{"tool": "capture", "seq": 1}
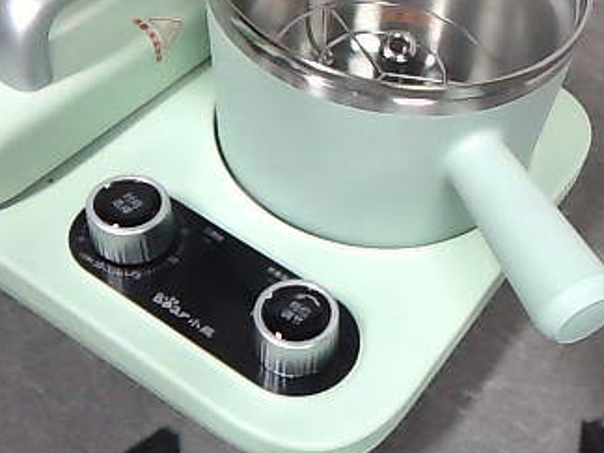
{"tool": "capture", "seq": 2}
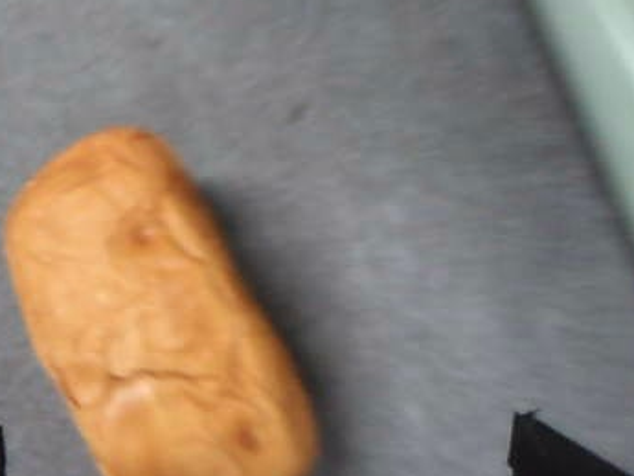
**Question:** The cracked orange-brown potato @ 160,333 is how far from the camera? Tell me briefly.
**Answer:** The depth of the cracked orange-brown potato @ 160,333 is 0.16 m.

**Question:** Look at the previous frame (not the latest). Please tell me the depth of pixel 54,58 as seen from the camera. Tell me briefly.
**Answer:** The camera's distance to pixel 54,58 comes out to 0.37 m.

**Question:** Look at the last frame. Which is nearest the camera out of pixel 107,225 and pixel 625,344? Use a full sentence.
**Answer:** When pixel 107,225 and pixel 625,344 are compared by distance to the camera, the closer is pixel 107,225.

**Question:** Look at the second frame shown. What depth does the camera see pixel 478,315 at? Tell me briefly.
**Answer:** Pixel 478,315 is at a depth of 0.22 m.

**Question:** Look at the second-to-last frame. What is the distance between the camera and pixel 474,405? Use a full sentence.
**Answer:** Relative to the camera, pixel 474,405 sits at a depth of 0.38 m.

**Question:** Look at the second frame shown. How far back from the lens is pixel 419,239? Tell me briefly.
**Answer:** Pixel 419,239 is at a depth of 0.23 m.

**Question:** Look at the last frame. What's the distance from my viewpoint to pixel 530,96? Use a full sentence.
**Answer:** Relative to the camera, pixel 530,96 sits at a depth of 0.24 m.

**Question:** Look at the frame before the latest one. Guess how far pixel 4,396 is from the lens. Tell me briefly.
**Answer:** The distance from the camera to pixel 4,396 is 0.38 m.

